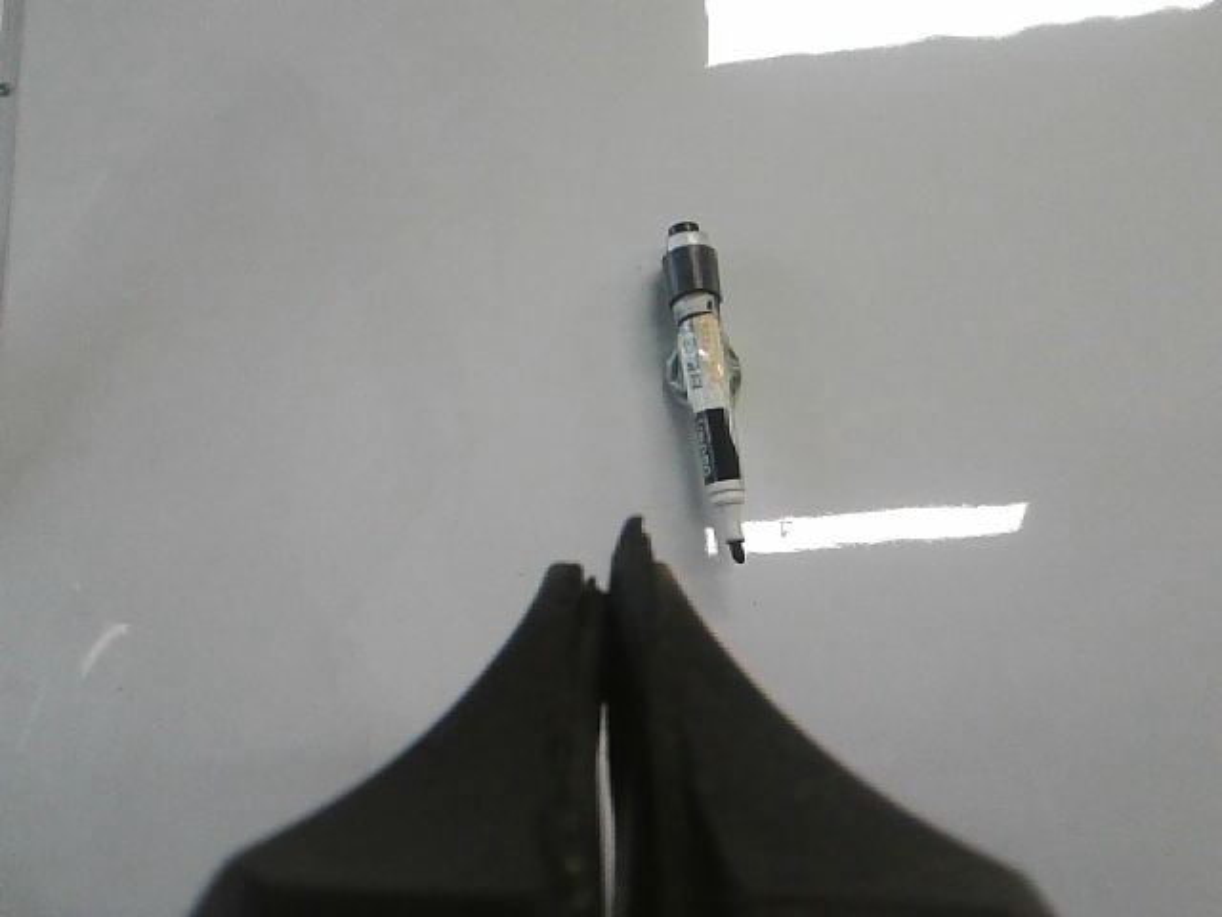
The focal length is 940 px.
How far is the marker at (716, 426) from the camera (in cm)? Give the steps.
Physical span ≈ 13.2 cm
Endpoints: (682, 222), (740, 563)
Span in the image = √((740 - 682)² + (563 - 222)²) = 346 px
Distance = focal length × physical span / span in the image = 940 × 13.2 / 346 = 35.9 cm
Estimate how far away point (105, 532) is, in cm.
37.0
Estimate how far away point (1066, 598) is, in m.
0.36
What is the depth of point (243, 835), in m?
0.35
